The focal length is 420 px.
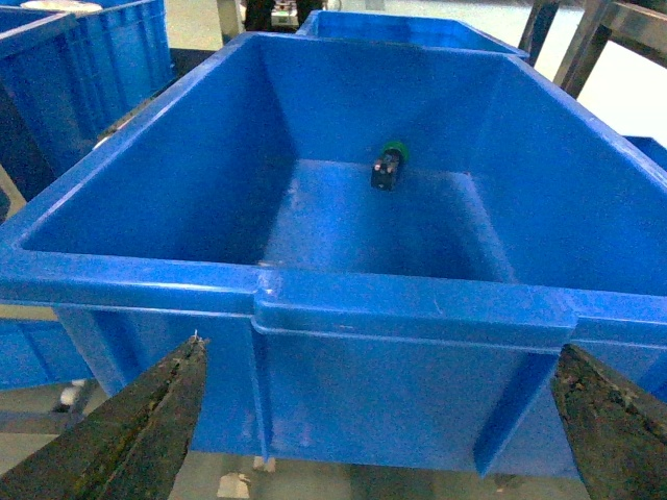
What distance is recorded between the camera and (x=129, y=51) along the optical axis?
0.729m

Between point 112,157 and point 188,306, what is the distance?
0.124 metres

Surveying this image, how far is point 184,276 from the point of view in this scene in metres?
0.161

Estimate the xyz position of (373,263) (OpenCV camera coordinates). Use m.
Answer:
(0.036, 0.005, 0.458)

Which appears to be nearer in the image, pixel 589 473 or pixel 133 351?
pixel 589 473

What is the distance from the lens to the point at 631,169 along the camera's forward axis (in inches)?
10.99

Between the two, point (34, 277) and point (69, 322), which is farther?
point (69, 322)

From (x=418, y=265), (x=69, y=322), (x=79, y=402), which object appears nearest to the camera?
(x=69, y=322)

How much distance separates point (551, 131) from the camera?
0.393 m

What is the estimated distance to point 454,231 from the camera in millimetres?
512

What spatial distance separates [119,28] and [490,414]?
795mm

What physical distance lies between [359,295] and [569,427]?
82 millimetres

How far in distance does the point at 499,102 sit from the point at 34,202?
0.521 m

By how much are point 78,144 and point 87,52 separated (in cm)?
14.1

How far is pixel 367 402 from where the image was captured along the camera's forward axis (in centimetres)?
21.4

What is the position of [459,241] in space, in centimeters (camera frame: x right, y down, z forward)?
(14.0, -2.0, 49.7)

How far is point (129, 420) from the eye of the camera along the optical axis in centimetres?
7.0

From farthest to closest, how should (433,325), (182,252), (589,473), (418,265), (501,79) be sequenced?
(501,79) > (418,265) > (182,252) > (433,325) > (589,473)

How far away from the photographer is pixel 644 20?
732mm

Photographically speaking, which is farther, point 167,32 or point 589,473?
point 167,32

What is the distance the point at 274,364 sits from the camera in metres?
0.196

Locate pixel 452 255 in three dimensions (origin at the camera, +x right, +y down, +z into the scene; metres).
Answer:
(0.128, -0.003, 0.476)

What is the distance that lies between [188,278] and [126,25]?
2.458 ft
